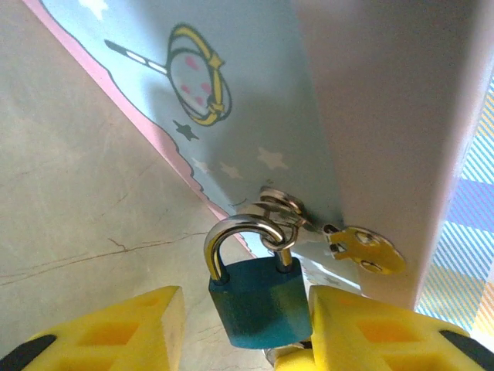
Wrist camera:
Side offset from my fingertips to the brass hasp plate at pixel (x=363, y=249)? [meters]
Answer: Just about 0.028 meters to the right.
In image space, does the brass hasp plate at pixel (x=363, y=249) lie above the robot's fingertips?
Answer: Yes.
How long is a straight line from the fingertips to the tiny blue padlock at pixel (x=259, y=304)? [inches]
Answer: Approximately 0.5 inches.
